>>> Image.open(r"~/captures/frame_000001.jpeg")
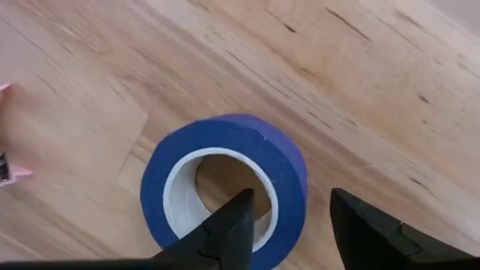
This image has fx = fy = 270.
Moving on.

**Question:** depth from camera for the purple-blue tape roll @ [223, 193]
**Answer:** 12.3 centimeters.

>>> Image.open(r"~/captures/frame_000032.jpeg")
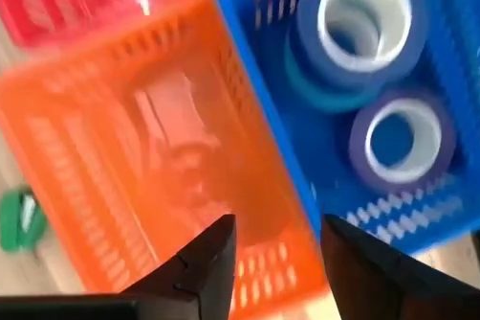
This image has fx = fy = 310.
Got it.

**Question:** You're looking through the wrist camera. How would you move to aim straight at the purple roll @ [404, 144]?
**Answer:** Right by 8.4 centimeters, up by 0.4 centimeters.

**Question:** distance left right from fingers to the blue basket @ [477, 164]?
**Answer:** Right by 11.7 centimeters.

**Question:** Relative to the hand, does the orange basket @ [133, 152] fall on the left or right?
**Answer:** Left.

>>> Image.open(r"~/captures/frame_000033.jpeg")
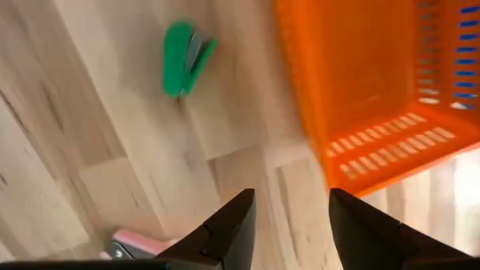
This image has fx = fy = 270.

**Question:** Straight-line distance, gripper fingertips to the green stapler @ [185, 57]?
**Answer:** 9.2 centimeters.

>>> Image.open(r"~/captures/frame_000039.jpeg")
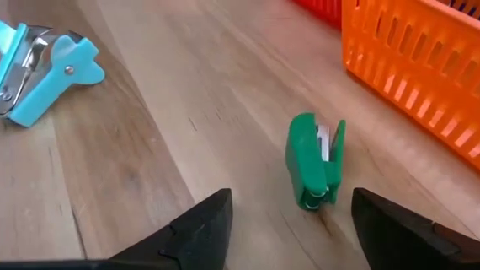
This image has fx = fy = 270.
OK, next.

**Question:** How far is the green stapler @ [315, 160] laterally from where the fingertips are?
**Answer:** Right by 0.7 centimeters.

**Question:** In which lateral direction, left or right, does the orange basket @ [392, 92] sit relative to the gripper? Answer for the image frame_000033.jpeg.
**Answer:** Right.

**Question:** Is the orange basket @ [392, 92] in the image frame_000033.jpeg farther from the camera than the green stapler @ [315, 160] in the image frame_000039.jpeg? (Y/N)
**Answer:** Y.

